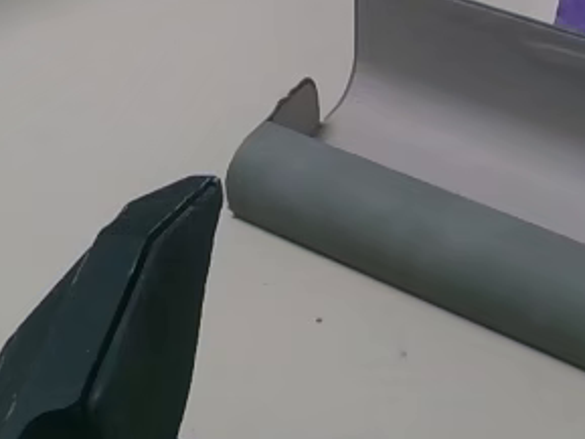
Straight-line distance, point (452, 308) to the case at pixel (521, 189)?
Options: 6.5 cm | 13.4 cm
6.5 cm
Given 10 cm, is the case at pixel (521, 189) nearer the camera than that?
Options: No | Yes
No
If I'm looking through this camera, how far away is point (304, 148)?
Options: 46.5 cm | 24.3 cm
24.3 cm
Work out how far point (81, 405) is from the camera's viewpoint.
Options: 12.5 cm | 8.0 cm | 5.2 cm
8.0 cm
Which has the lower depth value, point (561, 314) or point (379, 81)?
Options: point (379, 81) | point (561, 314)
point (561, 314)
